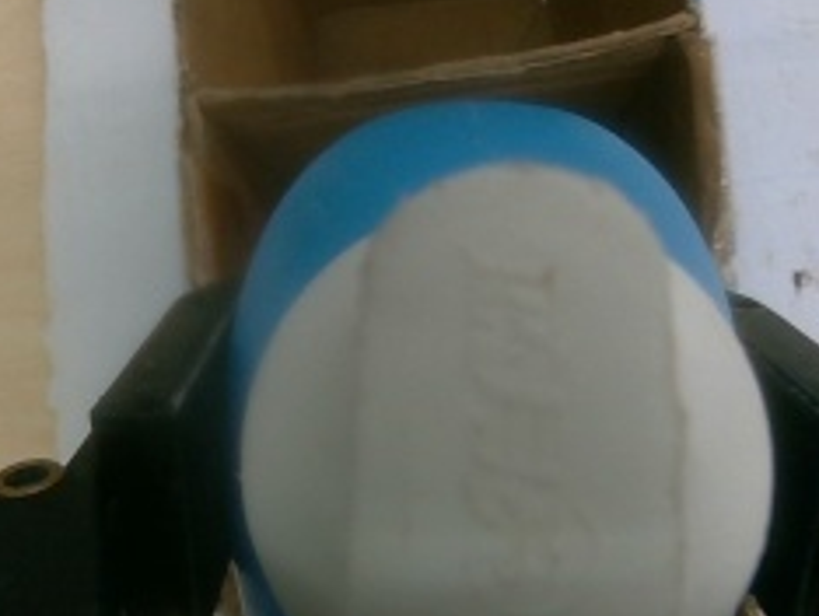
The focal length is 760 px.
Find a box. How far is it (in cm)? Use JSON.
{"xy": [376, 1], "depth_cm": 30.7}
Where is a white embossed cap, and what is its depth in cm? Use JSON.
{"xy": [505, 474], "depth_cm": 6.1}
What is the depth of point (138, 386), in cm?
7.6
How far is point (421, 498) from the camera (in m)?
0.061
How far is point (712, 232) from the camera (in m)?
0.133
